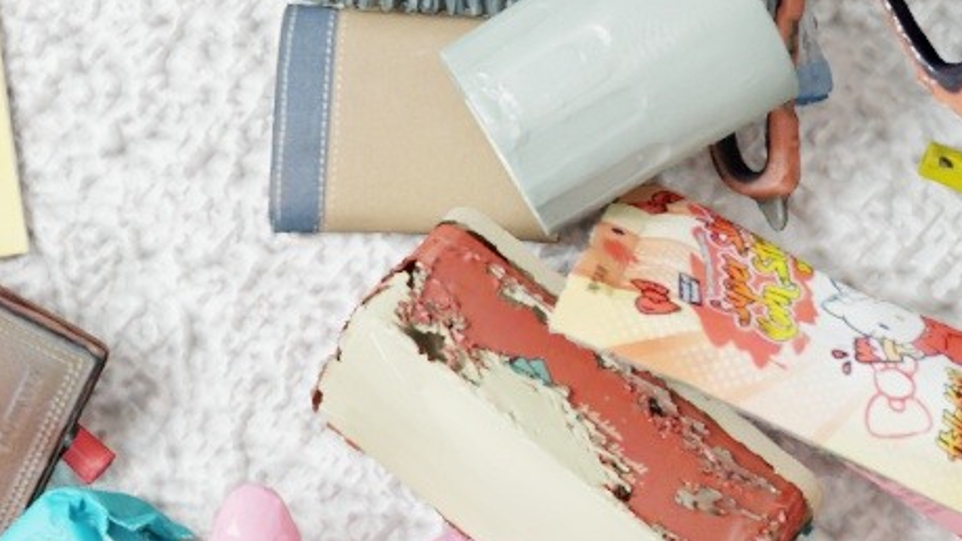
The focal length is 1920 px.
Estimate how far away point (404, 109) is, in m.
0.728
